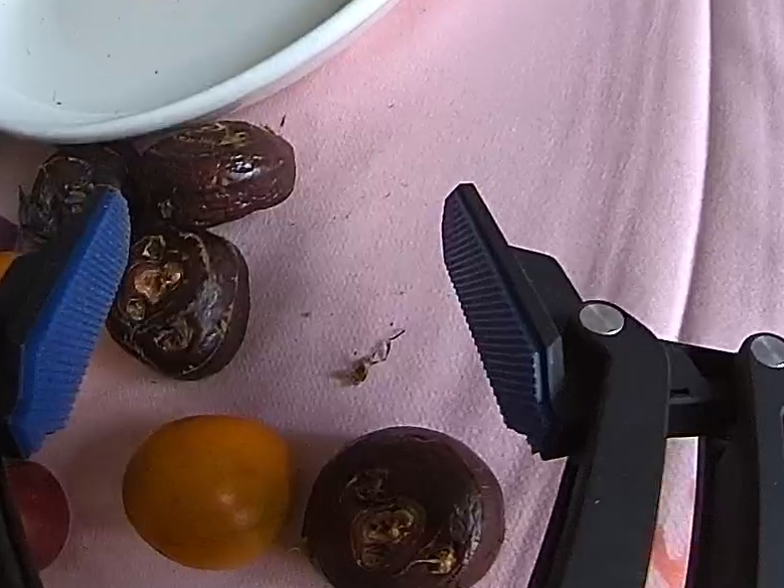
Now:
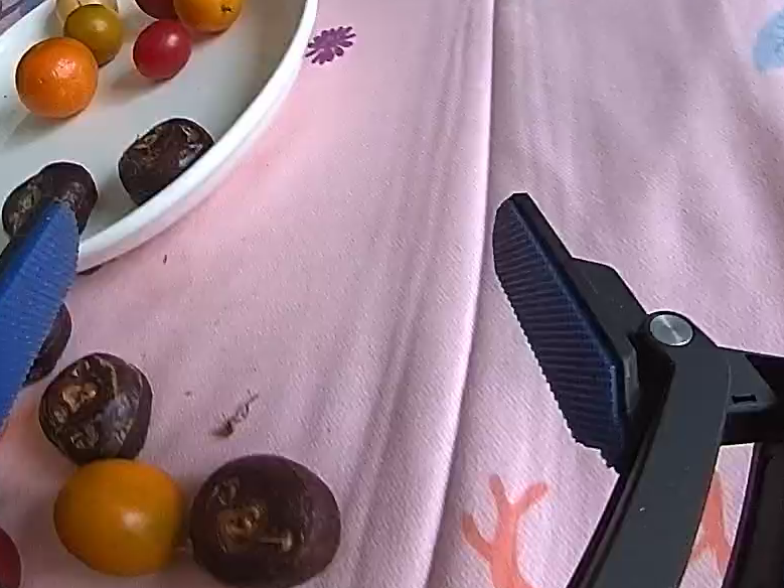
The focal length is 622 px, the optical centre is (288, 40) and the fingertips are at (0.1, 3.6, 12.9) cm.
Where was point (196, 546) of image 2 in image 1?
[314, 543]
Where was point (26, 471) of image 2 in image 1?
[93, 390]
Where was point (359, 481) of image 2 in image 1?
[530, 466]
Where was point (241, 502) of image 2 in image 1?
[387, 501]
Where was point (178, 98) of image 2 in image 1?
out of view
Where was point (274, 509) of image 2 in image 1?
[436, 517]
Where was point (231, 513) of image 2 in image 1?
[372, 514]
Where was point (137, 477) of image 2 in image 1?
[237, 441]
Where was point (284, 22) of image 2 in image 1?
out of view
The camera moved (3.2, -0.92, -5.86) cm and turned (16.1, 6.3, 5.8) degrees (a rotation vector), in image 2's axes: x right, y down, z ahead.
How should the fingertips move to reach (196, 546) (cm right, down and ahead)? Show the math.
In image 1: (314, 543)
Lens distortion: significant, but it mostly cancels in the depth
Without the rotation = (314, 543) rotated by (-16.1, -6.3, -5.8) degrees = (322, 922)
Shift in y = 922 - 546 = 376 px
Pixels from centre = 922 - 40 = 882 px
Depth = (focal length * move down - pixels from centre * move ahead) / shift = (622 * (-0.92) - 882 * (-5.86)) / 376 = (-572.24 - (-5168.52)) / 376 = 4596.28 / 376 = 12.2 cm
Right of the camera ~ -2.4 cm
Down from the camera ~ 13.3 cm
From the fingertips = (right, down, depth) - fingertips = (-2.4, 13.3, 12.2) - (0.1, 3.6, 12.9) = (-2.5, 9.7, -0.7) cm
Would closing now pinch that exact spot? no
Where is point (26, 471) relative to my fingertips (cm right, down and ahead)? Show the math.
In image 1: (93, 390)
Lens distortion: too large to triangulate
Estimated depth ~ 17.1 cm
Right of the camera ~ -9.5 cm
Down from the camera ~ 15.7 cm
From the fingertips = (right, down, depth) - fingertips = (-9.5, 15.7, 17.1) - (0.1, 3.6, 12.9) = (-9.6, 12.1, 4.2) cm
Would closing now pinch that exact spot? no
